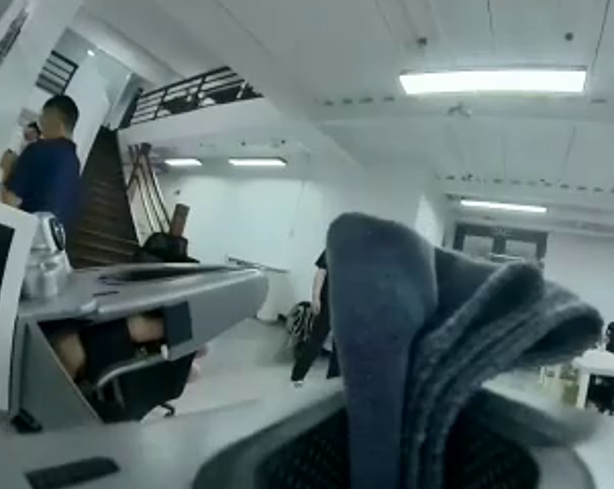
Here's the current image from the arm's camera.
**Question:** What's the distance from my viewpoint to the point at (584, 94)?
**Answer:** 1.58 m.

**Question:** Judge whether the point at (437, 119) lies more than 1.1 m away from the camera. Answer yes or no.
**Answer:** Yes.

**Question:** Please report the distance between the lens and the point at (578, 272).
**Answer:** 3.54 m.

**Question:** Quick one: depth of the point at (213, 96)?
**Answer:** 5.18 m.

